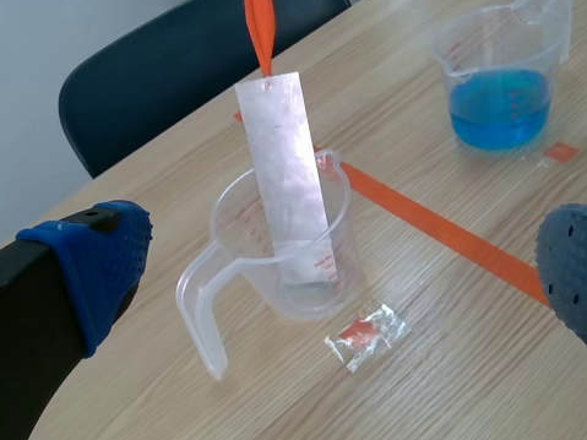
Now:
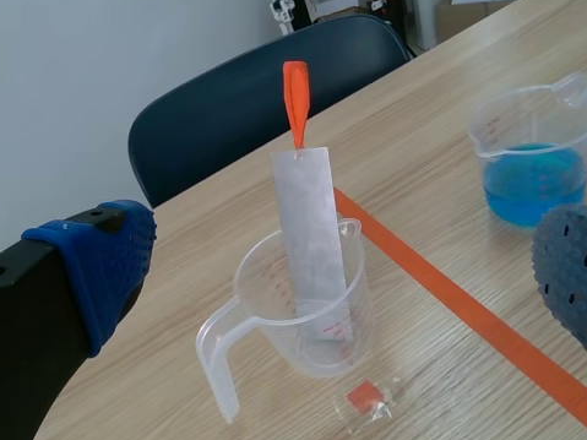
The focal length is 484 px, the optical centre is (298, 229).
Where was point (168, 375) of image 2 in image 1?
[142, 343]
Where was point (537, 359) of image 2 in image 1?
[526, 273]
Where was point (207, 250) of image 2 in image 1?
[165, 211]
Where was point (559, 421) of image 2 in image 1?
[557, 327]
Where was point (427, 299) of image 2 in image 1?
[407, 231]
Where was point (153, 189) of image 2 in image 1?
[92, 158]
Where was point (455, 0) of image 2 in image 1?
out of view
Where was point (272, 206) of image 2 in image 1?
[229, 159]
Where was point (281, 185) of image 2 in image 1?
[249, 120]
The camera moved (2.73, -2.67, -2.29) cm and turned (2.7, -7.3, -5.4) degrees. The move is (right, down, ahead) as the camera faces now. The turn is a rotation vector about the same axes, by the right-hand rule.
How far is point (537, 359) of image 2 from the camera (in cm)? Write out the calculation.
Match in image 1: (526, 273)
Lens distortion: small
Corrected for the turn = (526, 273) rotated by (-2.7, 7.3, 5.4) degrees = (602, 326)
Shift in x = 602 - 537 = 65 px
Pixels from centre = 602 - 298 = 304 px
Depth = (focal length * move right - pixels from centre * move ahead) / shift = (484 * 2.73 - 304 * (-2.29)) / 65 = (1321.32 - (-696.16)) / 65 = 2017.48 / 65 = 31.0 cm
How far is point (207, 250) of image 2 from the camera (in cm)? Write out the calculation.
Match in image 1: (165, 211)
Lens distortion: small
Corrected for the turn = (165, 211) rotated by (-2.7, 7.3, 5.4) degrees = (231, 225)
Shift in y = 225 - 250 = -25 px
Pixels from centre = 225 - 229 = -4 px
Depth = (focal length * move down - pixels from centre * move ahead) / shift = (484 * (-2.67) - (-4) * (-2.29)) / (-25) = (-1292.28 - 9.16) / (-25) = -1301.44 / (-25) = 52.1 cm
